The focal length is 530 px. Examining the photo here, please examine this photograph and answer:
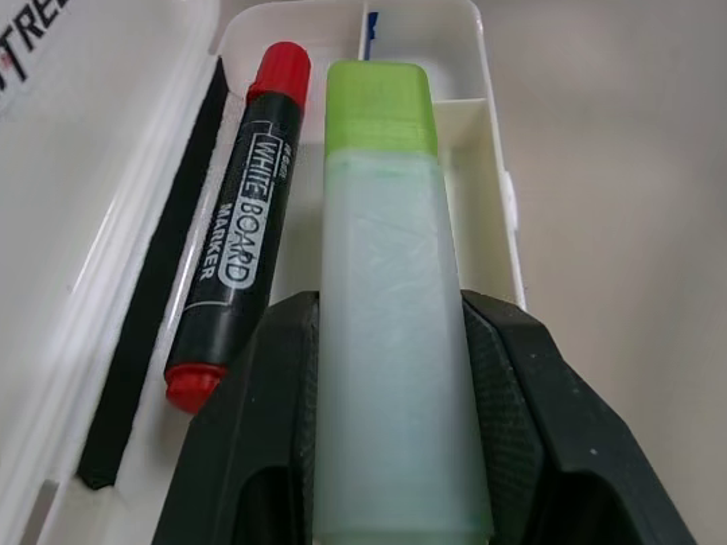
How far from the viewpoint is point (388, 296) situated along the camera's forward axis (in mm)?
88

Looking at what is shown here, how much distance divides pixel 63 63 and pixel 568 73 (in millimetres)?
154

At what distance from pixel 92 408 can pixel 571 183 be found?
136mm

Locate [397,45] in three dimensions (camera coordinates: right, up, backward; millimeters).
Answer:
(12, 79, -184)

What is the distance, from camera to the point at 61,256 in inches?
4.34

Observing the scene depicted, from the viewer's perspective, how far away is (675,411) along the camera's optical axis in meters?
0.113

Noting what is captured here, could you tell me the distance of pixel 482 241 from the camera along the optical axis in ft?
0.451

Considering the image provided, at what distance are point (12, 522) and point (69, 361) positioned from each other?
31 millimetres

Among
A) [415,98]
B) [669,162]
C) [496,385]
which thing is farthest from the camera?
[669,162]

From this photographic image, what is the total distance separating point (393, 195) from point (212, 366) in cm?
4.9

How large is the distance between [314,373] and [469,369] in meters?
0.024

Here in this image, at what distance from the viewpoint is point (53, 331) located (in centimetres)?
10.7

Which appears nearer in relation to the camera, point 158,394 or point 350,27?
point 158,394

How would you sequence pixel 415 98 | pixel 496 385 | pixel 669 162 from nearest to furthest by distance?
pixel 496 385
pixel 415 98
pixel 669 162

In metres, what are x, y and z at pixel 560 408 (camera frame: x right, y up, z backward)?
(0.023, -0.016, -0.063)

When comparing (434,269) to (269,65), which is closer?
(434,269)

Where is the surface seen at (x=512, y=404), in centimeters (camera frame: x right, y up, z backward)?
(1.9, -1.7, -6.7)

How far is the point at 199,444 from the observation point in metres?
0.061

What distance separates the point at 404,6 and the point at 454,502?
164mm

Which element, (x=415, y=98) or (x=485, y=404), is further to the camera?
(x=415, y=98)

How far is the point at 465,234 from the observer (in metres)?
0.142

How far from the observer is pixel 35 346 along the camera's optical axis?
0.336ft

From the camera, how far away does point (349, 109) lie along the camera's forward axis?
11.4cm
